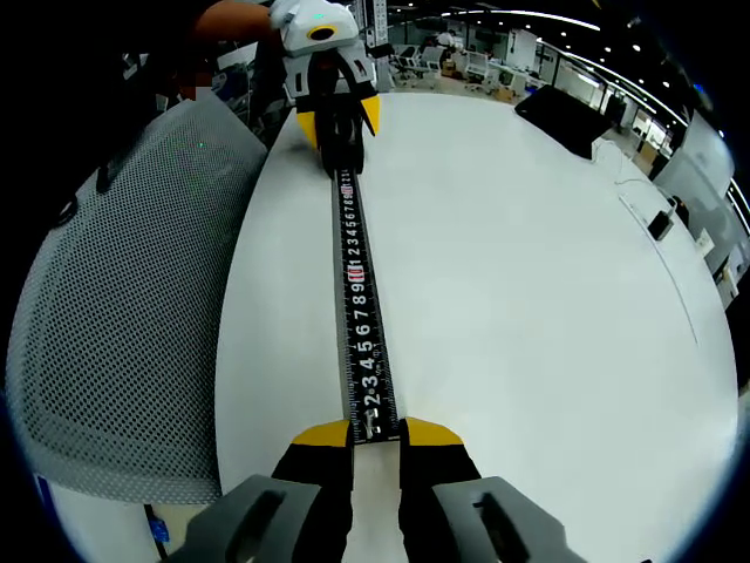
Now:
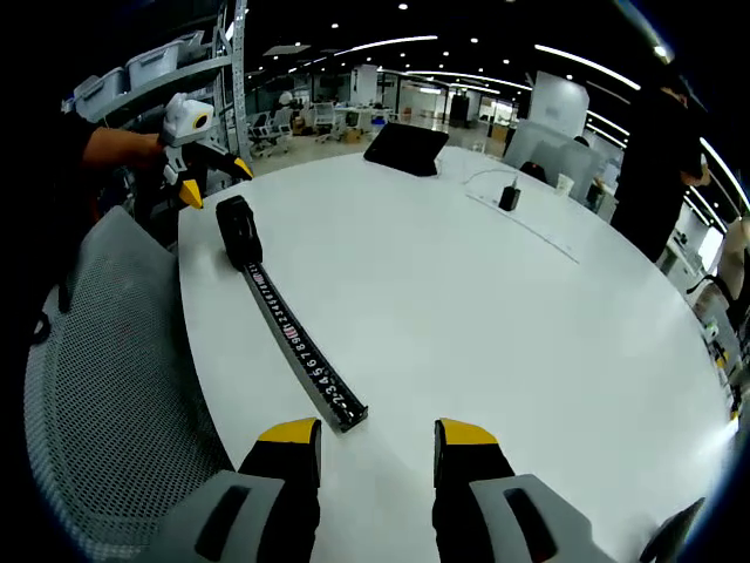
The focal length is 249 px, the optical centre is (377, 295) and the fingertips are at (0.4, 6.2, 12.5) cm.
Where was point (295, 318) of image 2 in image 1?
[370, 256]
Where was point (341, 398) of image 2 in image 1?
[377, 400]
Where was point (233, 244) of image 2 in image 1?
[329, 146]
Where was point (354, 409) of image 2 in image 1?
[385, 424]
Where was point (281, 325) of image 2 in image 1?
[348, 259]
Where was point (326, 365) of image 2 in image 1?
[380, 342]
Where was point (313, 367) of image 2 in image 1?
[362, 337]
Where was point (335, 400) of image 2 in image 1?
[368, 400]
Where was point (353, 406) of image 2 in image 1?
[386, 419]
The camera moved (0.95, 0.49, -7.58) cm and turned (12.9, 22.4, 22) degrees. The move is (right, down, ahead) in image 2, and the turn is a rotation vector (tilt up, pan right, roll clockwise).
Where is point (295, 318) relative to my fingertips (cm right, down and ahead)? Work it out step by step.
Same point in image 1: (370, 256)
Lens distortion: too large to triangulate
Depth ≈ 22.9 cm
Right of the camera ≈ -7.9 cm
Down from the camera ≈ 2.2 cm
Offset = (right, down, depth) − fingertips = (-7.9, 2.2, 22.9) − (0.4, 6.2, 12.5) = (-8.3, -4.0, 10.4) cm
Between the fingers? no
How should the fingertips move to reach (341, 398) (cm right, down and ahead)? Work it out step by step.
Same point in image 1: (377, 400)
Lens distortion: small
With the camera's turn undone = (377, 400) rotated by (-12.9, -22.4, -22) degrees = (331, 492)
Shift in y = 492 − 398 = 94 px
Pixels from centre = 492 − 295 = 197 px
Depth = (focal length × move down − pixels from centre × move ahead) ÷ shift = (249 × 0.49 − 197 × (-7.58)) ÷ 94 = (122.01 − (-1493.26)) ÷ 94 = 1615.27 ÷ 94 = 17.2 cm
Right of the camera ≈ -2.7 cm
Down from the camera ≈ 7.5 cm
Offset = (right, down, depth) − fingertips = (-2.7, 7.5, 17.2) − (0.4, 6.2, 12.5) = (-3.1, 1.3, 4.7) cm
Between the fingers? no
